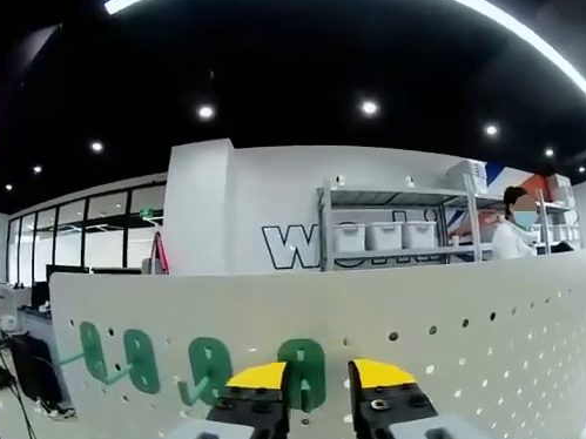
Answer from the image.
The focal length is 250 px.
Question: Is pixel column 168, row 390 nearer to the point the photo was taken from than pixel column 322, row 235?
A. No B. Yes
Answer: B.

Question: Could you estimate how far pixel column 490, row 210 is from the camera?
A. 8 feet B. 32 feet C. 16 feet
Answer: A.

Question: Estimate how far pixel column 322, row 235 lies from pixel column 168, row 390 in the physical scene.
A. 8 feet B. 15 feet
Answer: A.

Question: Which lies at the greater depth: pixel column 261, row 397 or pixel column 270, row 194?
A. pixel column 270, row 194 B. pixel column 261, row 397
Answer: A.

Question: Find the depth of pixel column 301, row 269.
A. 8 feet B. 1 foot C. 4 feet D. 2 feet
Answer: A.

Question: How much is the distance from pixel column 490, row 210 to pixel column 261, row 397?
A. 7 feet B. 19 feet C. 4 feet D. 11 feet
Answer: D.

